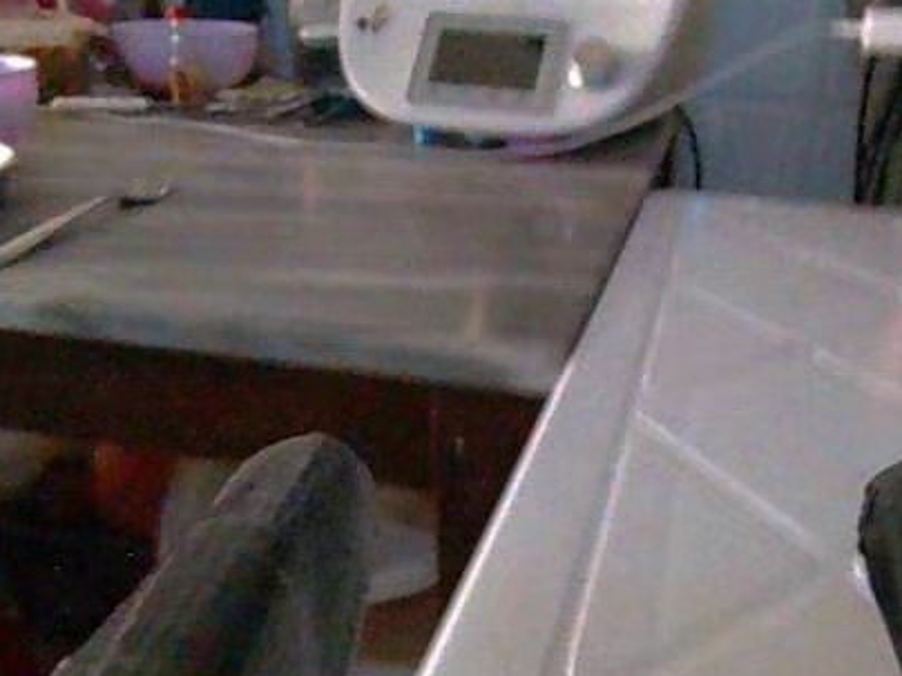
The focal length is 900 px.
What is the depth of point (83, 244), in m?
0.437
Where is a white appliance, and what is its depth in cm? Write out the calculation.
Pixel: (557, 54)
Edges: (342, 24), (695, 24)
Size in the image = 695 - 342 = 353 px
Real size ≈ 27.0 cm
Distance from the camera = focal length × real size / size in the image = 900 × 27.0 / 353 = 68.8 cm
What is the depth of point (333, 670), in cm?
8.7
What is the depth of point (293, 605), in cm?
7.4
